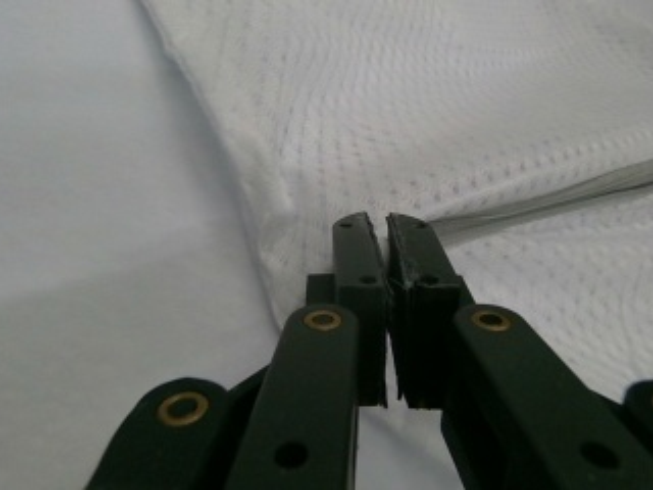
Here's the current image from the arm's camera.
depth check: pixel (141,374) vs pixel (335,339), which is farther
Answer:
Pixel (141,374)
Tell me which of pixel (80,337) and pixel (327,217) is more distant from the lens.
Answer:
Pixel (327,217)
hey which is further back, pixel (411,154) or pixel (119,393)
Answer:
Pixel (411,154)
